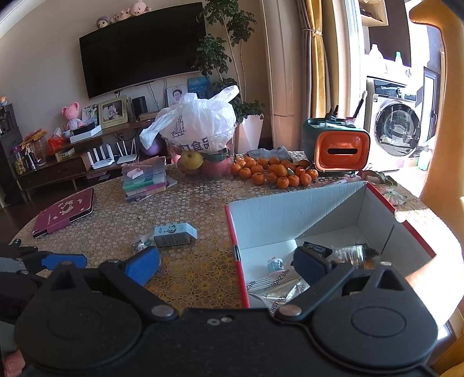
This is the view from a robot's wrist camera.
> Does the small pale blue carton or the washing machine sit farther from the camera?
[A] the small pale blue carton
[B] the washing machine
B
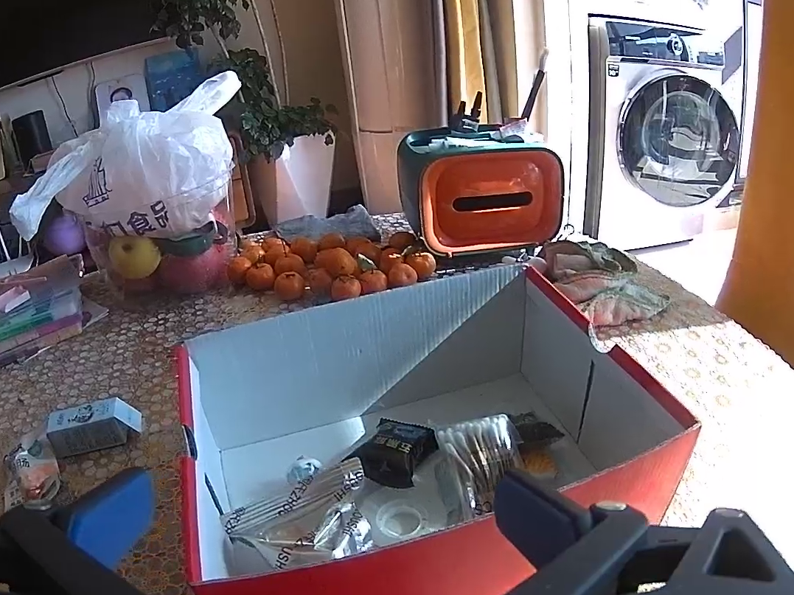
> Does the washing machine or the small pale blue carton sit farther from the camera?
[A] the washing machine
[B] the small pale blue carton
A
